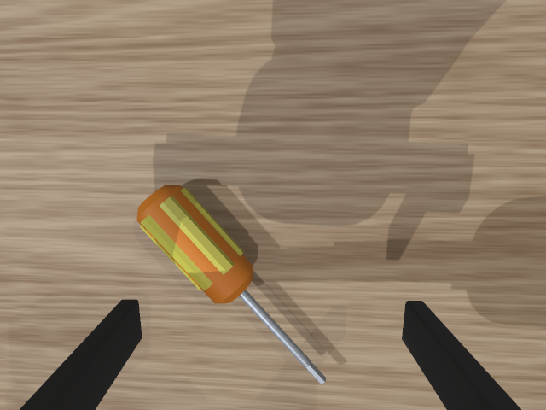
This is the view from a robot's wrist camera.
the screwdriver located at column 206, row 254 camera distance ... 10.6 centimetres.
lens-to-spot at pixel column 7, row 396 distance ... 14.8 centimetres.
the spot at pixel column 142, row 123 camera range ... 11.8 centimetres.
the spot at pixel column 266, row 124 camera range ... 11.6 centimetres.
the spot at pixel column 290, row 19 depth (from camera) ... 10.8 centimetres.
